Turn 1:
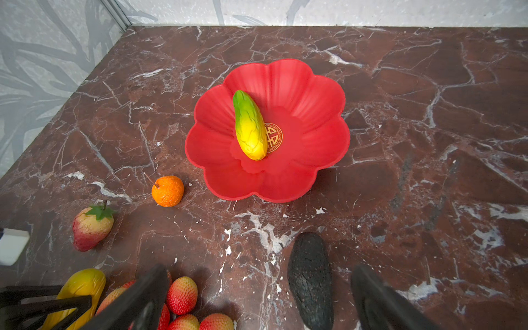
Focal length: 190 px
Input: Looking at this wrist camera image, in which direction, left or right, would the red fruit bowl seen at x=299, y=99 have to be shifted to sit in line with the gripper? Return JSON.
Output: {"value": "left"}
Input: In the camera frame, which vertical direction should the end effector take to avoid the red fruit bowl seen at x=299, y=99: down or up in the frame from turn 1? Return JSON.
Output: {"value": "down"}
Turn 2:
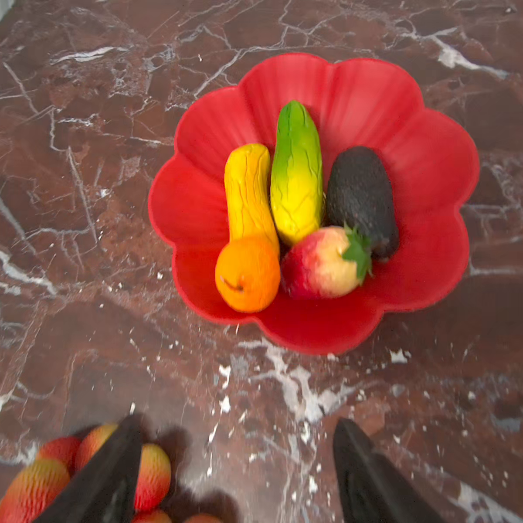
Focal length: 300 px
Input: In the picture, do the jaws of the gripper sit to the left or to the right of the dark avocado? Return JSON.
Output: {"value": "left"}
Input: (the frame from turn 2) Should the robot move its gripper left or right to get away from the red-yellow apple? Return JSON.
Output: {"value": "left"}
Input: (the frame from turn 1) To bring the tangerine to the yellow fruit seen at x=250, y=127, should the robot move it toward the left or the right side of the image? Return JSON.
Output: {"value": "right"}
